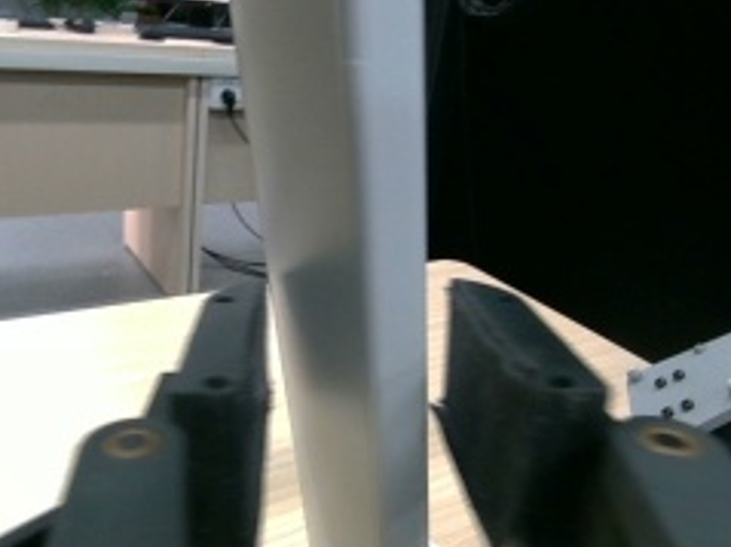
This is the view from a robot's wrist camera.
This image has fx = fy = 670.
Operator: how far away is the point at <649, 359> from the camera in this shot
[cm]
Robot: 132 cm
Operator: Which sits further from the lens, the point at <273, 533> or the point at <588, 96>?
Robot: The point at <588, 96>
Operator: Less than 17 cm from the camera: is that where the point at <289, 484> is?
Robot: Nope
